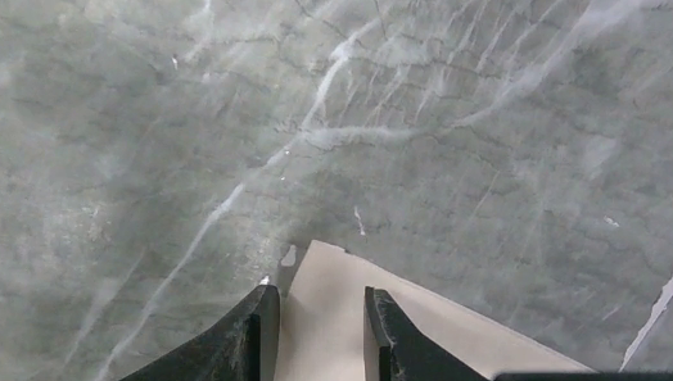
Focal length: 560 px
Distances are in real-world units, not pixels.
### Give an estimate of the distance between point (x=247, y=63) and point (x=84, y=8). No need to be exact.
Measured point to point, point (x=247, y=63) and point (x=84, y=8) are 4 cm apart.

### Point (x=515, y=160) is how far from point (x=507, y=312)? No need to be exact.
As the crow flies, point (x=507, y=312) to point (x=515, y=160) is 4 cm.

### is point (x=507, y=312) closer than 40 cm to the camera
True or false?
true

